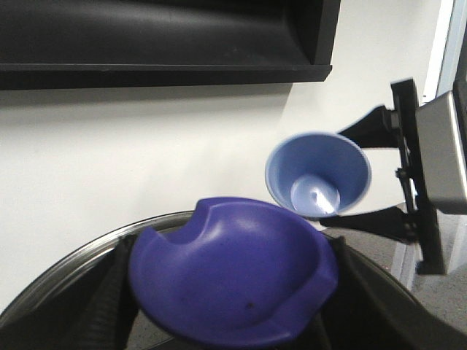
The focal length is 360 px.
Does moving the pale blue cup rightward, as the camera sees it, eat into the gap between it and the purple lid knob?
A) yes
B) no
B)
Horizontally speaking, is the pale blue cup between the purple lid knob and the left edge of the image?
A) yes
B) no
B)
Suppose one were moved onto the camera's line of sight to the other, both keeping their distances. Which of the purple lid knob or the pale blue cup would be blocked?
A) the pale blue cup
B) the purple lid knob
A)
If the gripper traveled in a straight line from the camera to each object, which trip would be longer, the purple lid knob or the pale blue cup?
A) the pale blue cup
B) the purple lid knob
A)
